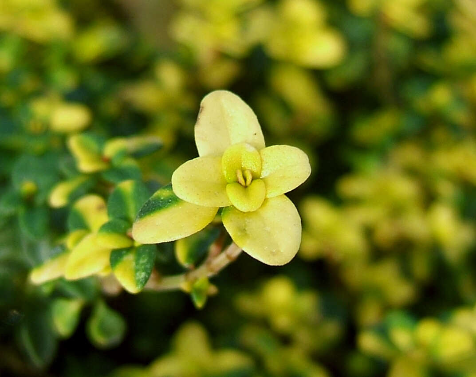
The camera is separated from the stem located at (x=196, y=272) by 10 cm.
